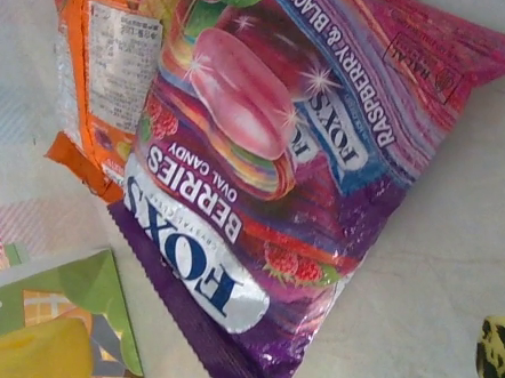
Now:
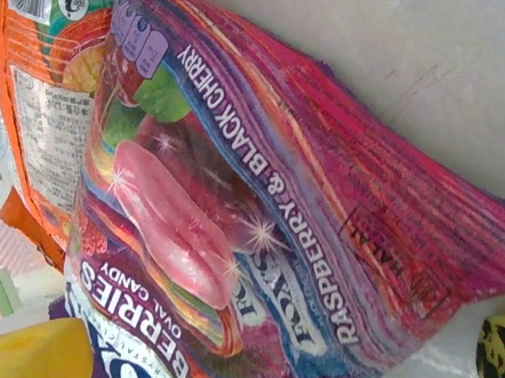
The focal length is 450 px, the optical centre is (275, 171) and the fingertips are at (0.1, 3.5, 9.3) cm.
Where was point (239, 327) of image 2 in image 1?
[293, 167]
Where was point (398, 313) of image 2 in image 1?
[425, 104]
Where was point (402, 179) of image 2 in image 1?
[429, 19]
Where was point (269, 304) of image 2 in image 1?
[320, 139]
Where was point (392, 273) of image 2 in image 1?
[422, 78]
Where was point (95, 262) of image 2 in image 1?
[164, 144]
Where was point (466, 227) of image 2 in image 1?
[474, 39]
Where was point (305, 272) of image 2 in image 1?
[353, 101]
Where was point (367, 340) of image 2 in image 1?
[401, 137]
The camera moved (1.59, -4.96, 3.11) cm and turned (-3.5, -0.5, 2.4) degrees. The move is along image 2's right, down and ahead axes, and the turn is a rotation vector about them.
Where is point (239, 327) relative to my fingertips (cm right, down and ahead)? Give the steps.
Match in image 1: (293, 167)
Lens distortion: small
Corrected for the turn = (293, 167) rotated by (3.5, 0.5, -2.4) degrees = (296, 139)
Parallax in y = 139 - 327 = -188 px
Pixels from centre = 139 - 171 = -32 px
Depth = (focal length × move down - pixels from centre × move ahead) / parallax = (450 × (-4.96) - (-32) × 3.11) / (-188) = (-2232 - (-99.52)) / (-188) = -2132.48 / (-188) = 11.3 cm
Right of the camera = (x - centre x) × depth / focal length = (239 - 275) × 11.3 / 450 = -0.9 cm
Down from the camera = (y - centre y) × depth / focal length = (327 - 171) × 11.3 / 450 = 3.9 cm
Offset = (right, down, depth) - fingertips = (-0.9, 3.9, 11.3) - (0.1, 3.5, 9.3) = (-1.0, 0.4, 2.0) cm
Between the fingers? no
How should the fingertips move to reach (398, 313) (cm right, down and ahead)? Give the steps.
Match in image 1: (425, 104)
Lens distortion: small
Corrected for the turn = (425, 104) rotated by (3.5, 0.5, -2.4) degrees = (428, 69)
Parallax in y = 69 - 313 = -244 px
Pixels from centre = 69 - 171 = -102 px
Depth = (focal length × move down - pixels from centre × move ahead) / parallax = (450 × (-4.96) - (-102) × 3.11) / (-244) = (-2232 - (-317.22)) / (-244) = -1914.78 / (-244) = 7.8 cm
Right of the camera = (x - centre x) × depth / focal length = (398 - 275) × 7.8 / 450 = 2.1 cm
Down from the camera = (y - centre y) × depth / focal length = (313 - 171) × 7.8 / 450 = 2.5 cm
Offset = (right, down, depth) - fingertips = (2.1, 2.5, 7.8) - (0.1, 3.5, 9.3) = (2.0, -1.0, -1.5) cm
Between the fingers? maybe
